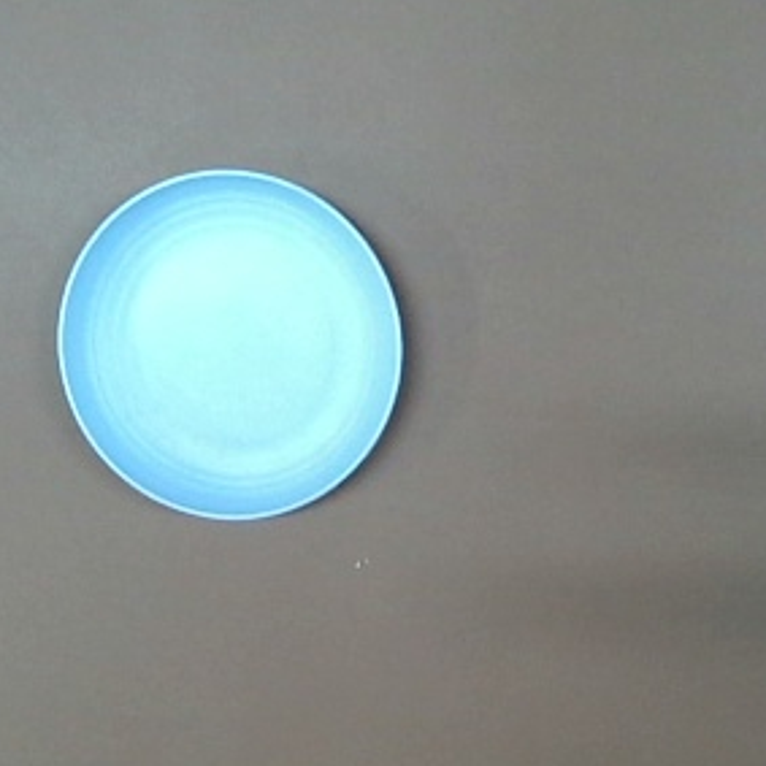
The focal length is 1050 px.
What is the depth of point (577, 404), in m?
0.623
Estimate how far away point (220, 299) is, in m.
0.612
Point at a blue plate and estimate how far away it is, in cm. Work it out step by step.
Pixel: (231, 345)
Endpoints: (230, 171), (230, 521)
Size in pixels = 521 − 171 = 350 px
Physical size ≈ 20.1 cm
Depth = focal length × physical size / size in pixels = 1050 × 20.1 / 350 = 60.3 cm
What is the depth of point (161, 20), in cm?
59.2
